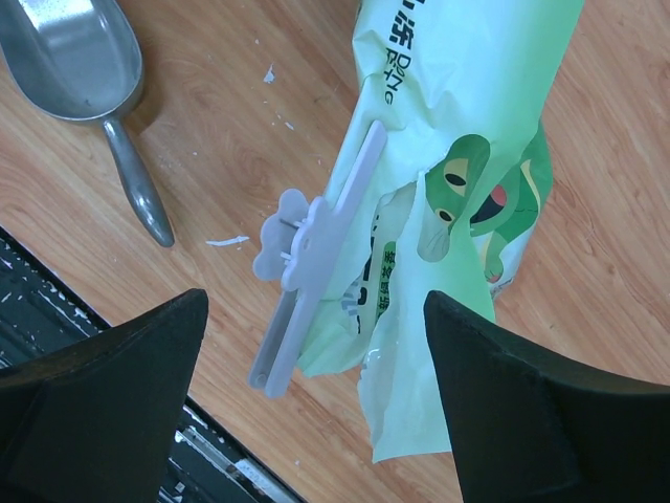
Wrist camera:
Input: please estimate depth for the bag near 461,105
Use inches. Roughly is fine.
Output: Estimated at 8 in.
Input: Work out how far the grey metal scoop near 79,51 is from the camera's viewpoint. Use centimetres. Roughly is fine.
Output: 29 cm from the camera.
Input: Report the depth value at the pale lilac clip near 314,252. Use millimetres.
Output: Estimated at 190 mm.
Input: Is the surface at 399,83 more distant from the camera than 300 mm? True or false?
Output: false
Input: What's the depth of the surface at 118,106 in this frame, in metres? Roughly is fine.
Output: Roughly 0.27 m.
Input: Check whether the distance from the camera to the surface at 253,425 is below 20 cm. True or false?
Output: false
